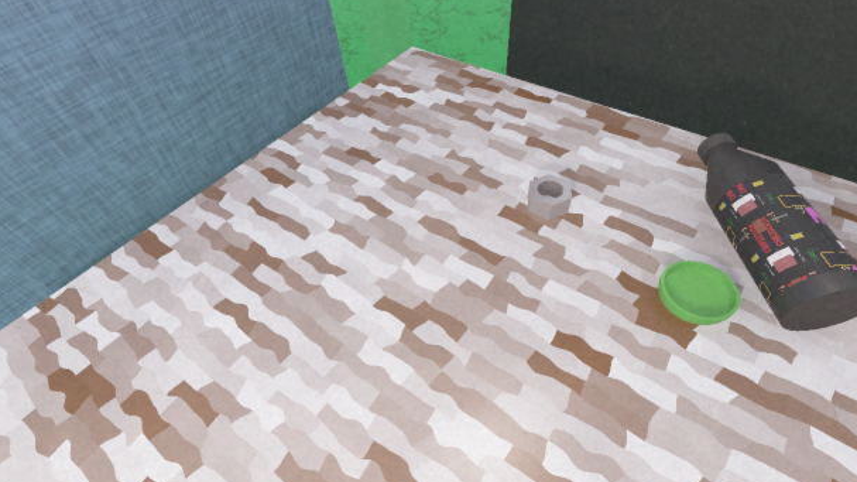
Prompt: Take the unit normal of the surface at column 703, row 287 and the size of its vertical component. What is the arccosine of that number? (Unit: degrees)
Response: 0

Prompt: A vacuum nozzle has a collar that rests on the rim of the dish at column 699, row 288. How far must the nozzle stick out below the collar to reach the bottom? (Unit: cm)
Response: 1

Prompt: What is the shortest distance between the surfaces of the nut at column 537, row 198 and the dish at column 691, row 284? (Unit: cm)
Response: 10

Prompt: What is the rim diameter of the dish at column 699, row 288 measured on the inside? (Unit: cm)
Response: 5

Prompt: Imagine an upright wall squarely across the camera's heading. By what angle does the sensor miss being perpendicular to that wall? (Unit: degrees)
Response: 41

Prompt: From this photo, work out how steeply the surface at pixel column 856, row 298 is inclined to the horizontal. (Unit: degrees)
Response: 90

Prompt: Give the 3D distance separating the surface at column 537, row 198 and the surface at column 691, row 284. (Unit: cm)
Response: 15

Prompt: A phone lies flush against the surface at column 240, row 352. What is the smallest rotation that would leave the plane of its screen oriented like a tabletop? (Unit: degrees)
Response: 0

